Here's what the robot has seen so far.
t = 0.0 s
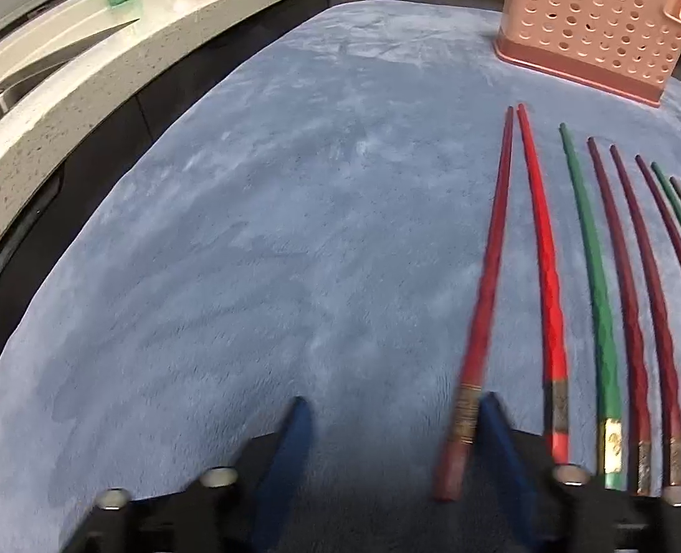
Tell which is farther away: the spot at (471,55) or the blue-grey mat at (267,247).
The spot at (471,55) is the farther one.
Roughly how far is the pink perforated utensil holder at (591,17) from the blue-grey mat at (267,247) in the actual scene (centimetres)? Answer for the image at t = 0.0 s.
~33.1 cm
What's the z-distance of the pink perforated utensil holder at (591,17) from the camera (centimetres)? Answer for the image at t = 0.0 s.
The camera is 22.3 cm from the pink perforated utensil holder at (591,17).
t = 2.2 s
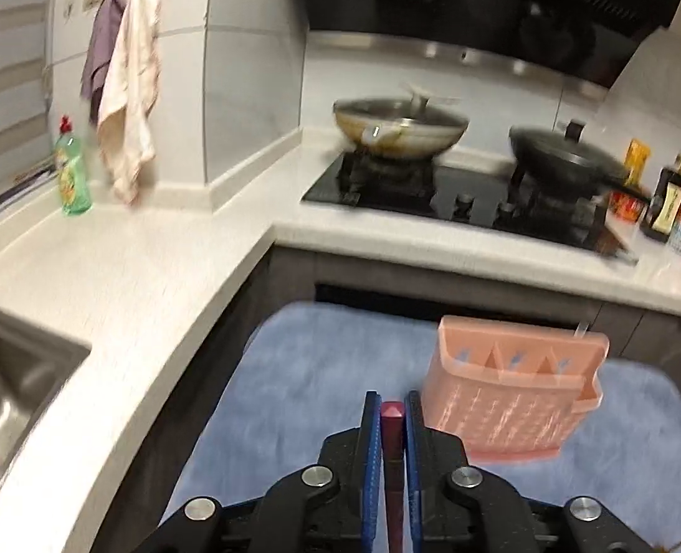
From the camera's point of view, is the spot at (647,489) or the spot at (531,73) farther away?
the spot at (531,73)
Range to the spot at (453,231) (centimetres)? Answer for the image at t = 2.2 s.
Depth: 70.5 cm.
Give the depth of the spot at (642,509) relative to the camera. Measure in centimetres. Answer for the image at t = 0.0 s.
I'd say 5.1 cm.
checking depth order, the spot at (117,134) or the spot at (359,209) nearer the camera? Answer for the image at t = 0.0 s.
Looks like the spot at (359,209).
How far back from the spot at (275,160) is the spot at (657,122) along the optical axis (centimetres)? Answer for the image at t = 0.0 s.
Roughly 3.8 cm.
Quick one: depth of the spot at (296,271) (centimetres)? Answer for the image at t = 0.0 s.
15.6 cm or so.
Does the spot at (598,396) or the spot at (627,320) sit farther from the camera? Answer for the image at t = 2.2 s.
The spot at (627,320), by depth.
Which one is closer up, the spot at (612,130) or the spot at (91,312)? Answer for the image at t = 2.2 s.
Closer: the spot at (91,312)
